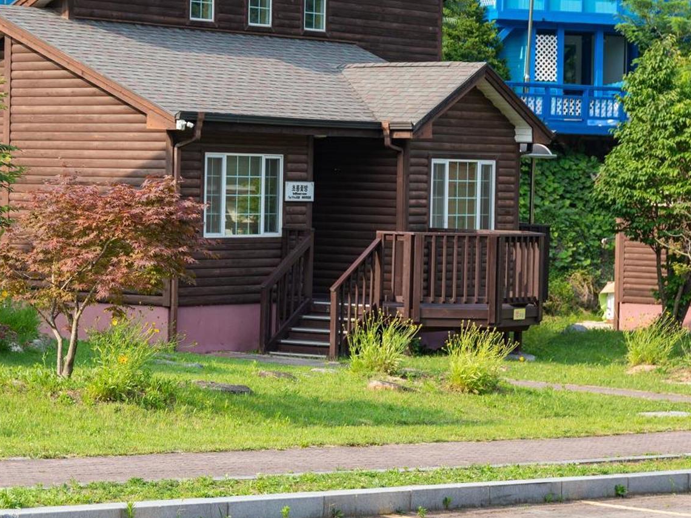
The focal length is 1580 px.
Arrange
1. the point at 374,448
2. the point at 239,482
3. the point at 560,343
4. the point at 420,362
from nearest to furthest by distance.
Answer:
the point at 239,482, the point at 374,448, the point at 420,362, the point at 560,343

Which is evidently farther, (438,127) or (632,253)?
(632,253)

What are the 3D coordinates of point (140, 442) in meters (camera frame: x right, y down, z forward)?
(-1.77, 1.59, 13.70)

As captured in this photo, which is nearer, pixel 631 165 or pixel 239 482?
pixel 239 482

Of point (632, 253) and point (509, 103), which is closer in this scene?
point (509, 103)

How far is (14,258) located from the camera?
1628 centimetres

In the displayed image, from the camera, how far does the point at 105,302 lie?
17256 mm

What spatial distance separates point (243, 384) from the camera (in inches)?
714

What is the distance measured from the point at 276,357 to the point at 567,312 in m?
16.2

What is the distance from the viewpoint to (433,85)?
26.2m

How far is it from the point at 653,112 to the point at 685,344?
493 cm

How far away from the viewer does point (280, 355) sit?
78.7ft

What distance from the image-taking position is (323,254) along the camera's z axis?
1066 inches

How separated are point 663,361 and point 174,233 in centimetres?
1113

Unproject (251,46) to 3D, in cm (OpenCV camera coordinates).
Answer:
(-165, -372, 2762)

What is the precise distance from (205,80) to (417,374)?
676 cm

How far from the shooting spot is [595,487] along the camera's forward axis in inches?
540

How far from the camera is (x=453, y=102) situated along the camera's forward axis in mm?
25859

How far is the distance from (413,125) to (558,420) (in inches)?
322

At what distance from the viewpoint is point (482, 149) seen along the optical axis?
1059 inches

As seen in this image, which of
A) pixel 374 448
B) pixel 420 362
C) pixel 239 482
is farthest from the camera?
pixel 420 362

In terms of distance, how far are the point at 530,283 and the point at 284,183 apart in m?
4.29

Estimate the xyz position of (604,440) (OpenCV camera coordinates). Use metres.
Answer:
(2.67, 1.87, 16.57)
